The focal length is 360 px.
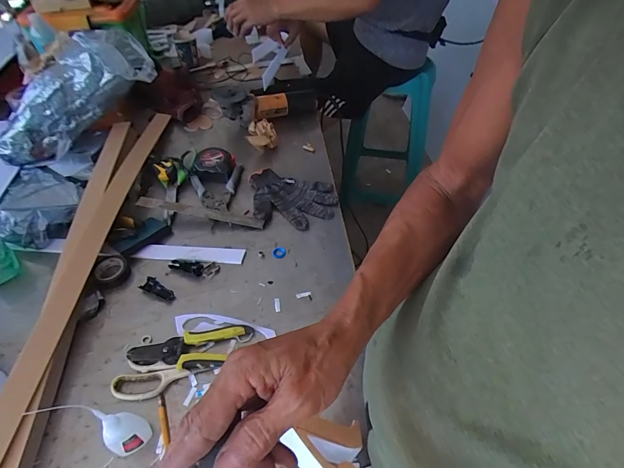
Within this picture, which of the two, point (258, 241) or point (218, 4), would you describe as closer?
point (258, 241)

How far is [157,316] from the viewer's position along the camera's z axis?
1.874 ft

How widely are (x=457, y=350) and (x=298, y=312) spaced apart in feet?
1.098

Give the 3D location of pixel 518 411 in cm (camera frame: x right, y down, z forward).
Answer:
(13.4, 11.6, 23.3)

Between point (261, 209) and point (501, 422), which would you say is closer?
point (501, 422)

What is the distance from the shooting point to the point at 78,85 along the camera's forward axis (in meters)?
0.751

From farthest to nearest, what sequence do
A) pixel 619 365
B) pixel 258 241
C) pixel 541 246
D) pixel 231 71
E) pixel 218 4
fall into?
pixel 218 4
pixel 231 71
pixel 258 241
pixel 541 246
pixel 619 365

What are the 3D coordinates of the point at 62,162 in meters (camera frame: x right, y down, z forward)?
(-0.566, -0.163, 0.812)

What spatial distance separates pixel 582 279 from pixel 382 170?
185.9 cm

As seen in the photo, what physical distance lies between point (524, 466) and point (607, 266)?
0.131 meters

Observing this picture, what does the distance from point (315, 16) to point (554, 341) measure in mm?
964

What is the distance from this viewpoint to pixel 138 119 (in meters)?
1.031

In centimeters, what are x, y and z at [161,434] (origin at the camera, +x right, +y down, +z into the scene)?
(-19.0, 25.4, 45.2)

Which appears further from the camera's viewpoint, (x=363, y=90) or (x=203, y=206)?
(x=363, y=90)

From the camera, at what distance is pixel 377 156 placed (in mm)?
1961

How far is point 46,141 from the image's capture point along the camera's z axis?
800 millimetres

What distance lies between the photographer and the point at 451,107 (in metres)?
1.506

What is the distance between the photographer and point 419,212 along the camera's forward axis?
36.4 cm

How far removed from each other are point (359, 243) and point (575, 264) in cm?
155.4

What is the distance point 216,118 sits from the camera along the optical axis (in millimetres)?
975

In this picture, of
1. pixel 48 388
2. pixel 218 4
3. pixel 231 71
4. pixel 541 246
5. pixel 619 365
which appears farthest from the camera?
pixel 218 4

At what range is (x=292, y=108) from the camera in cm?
95.5

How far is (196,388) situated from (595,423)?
445 mm
